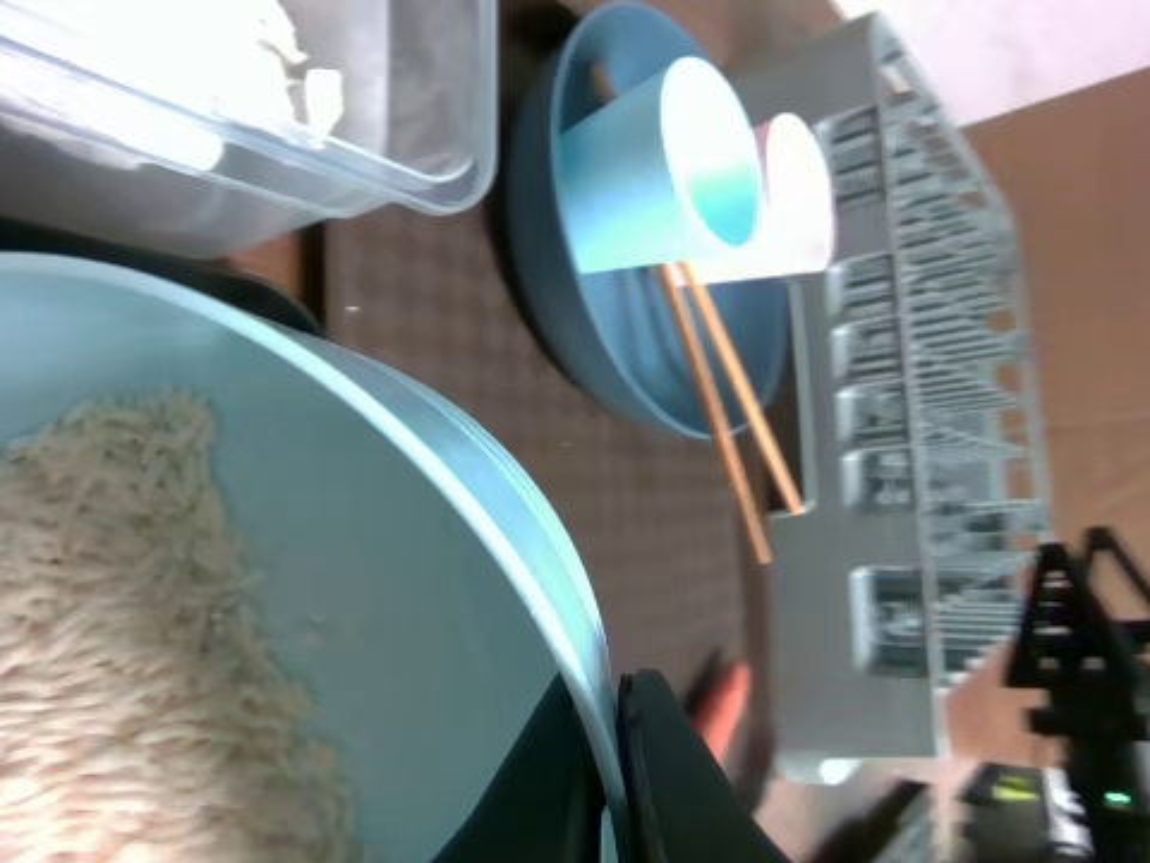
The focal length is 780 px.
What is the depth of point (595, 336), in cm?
29.9
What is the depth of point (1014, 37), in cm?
82.9
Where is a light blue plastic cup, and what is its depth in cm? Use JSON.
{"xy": [660, 178], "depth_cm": 28.3}
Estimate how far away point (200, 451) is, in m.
0.127
